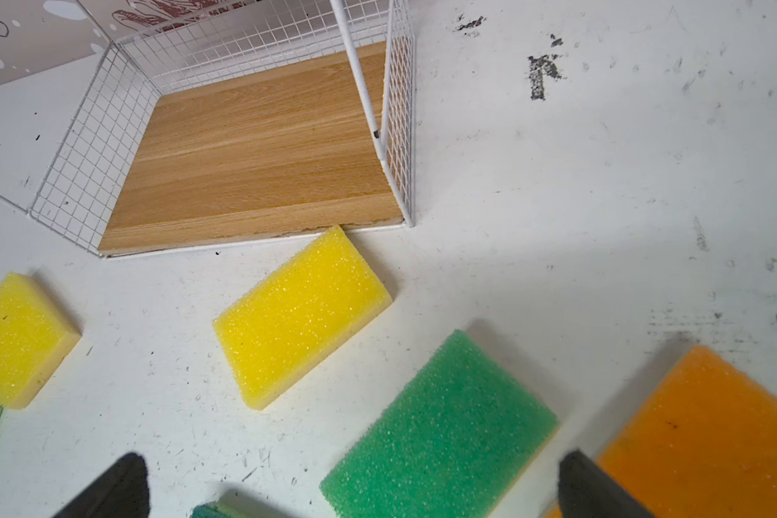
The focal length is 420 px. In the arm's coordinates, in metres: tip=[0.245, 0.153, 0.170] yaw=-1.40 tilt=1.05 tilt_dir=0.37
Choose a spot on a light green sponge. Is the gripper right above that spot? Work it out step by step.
Light green sponge: at (435, 467)
Where the gripper would land: (437, 491)
Gap right in the image ≈ 0.000 m
Gap up in the image ≈ 0.010 m
Image right, in the arm's axes = (cos(yaw), sin(yaw)) = (cos(-1.40), sin(-1.40)) = (0.170, -0.985)
Image up, in the arm's axes = (-sin(yaw), cos(yaw)) = (0.985, 0.170)
Move = gap right · image right + gap up · image up = 0.000 · (0.170, -0.985) + 0.010 · (0.985, 0.170) = (0.010, 0.002) m
Target = tip + move = (0.245, 0.153) + (0.010, 0.002) = (0.255, 0.155) m
Length of the move = √(0.010² + 0.002²) = 0.010 m
Lined up (within 0.02 m)? 0.010 < 0.02, so yes
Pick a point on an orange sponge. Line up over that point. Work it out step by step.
Orange sponge: at (722, 467)
Where the gripper would land: (437, 491)
Gap right in the image ≈ 0.127 m
Gap up in the image ≈ 0.007 m
Image right, in the arm's axes = (cos(yaw), sin(yaw)) = (cos(-1.40), sin(-1.40)) = (0.170, -0.985)
Image up, in the arm's axes = (-sin(yaw), cos(yaw)) = (0.985, 0.170)
Move = gap right · image right + gap up · image up = 0.127 · (0.170, -0.985) + 0.007 · (0.985, 0.170) = (0.028, -0.124) m
Target = tip + move = (0.245, 0.153) + (0.028, -0.124) = (0.273, 0.029) m
Length of the move = √(0.028² + (-0.124)²) = 0.127 m
Lined up before the move (within 0.02 m)? 0.127 ≥ 0.02, so no
